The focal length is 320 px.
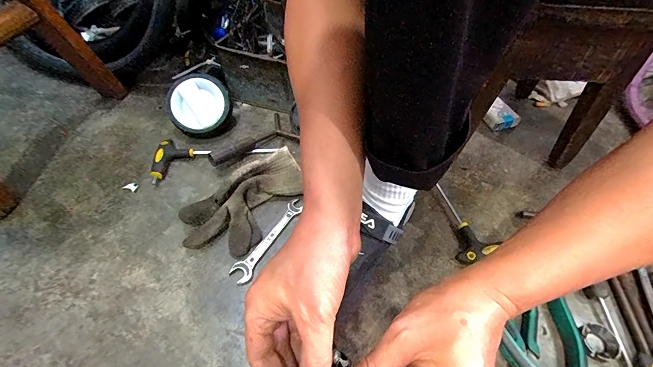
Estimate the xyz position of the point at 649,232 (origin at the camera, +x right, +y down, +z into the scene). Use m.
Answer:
(0.213, 0.032, 0.212)

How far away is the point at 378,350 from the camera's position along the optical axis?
230 millimetres

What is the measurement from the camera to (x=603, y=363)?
0.371 meters

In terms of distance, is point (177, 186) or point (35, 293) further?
point (177, 186)

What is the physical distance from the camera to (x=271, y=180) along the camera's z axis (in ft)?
1.641

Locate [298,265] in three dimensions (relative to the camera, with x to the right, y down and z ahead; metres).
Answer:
(-0.020, 0.059, 0.233)

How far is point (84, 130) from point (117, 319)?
37.3 cm

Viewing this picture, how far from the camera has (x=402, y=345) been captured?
22.1 cm

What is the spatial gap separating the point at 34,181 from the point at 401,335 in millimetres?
590

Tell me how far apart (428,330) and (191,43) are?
771mm

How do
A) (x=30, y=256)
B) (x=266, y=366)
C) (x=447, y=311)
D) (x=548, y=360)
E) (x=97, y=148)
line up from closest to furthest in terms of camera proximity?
1. (x=447, y=311)
2. (x=266, y=366)
3. (x=548, y=360)
4. (x=30, y=256)
5. (x=97, y=148)

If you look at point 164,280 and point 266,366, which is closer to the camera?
point 266,366

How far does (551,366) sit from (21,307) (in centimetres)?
63.5

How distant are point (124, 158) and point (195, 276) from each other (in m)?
0.267

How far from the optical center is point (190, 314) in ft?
1.292

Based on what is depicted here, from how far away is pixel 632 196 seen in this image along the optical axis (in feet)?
0.708

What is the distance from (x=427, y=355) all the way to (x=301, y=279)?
9.6 centimetres

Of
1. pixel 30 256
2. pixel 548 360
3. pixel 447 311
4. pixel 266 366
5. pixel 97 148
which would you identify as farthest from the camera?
pixel 97 148

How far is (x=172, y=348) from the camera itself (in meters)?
0.371

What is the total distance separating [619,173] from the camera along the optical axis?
0.229 metres

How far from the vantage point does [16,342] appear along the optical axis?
1.199 ft

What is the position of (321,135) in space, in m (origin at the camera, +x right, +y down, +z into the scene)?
(-0.004, -0.040, 0.267)

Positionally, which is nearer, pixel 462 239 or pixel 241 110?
pixel 462 239
